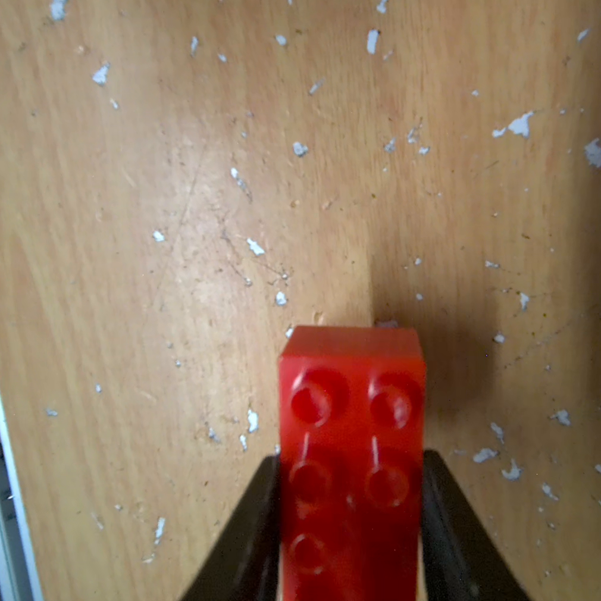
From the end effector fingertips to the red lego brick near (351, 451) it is 19mm.
